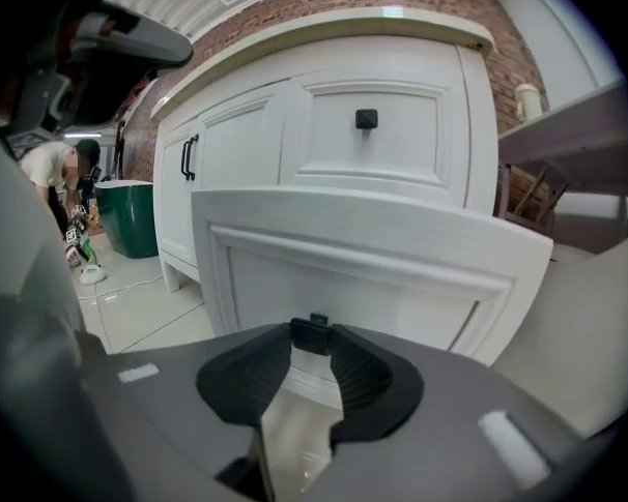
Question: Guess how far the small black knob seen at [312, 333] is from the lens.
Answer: ~11 cm

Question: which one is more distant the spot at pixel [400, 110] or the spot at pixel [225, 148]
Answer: The spot at pixel [225, 148]

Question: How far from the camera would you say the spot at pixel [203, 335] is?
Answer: ~42 cm

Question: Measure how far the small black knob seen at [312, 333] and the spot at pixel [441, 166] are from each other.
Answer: ~25 cm

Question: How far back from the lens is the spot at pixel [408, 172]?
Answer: ~18 cm

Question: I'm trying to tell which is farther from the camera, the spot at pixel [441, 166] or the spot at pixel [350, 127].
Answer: The spot at pixel [350, 127]

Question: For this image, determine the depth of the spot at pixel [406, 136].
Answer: ~16 cm

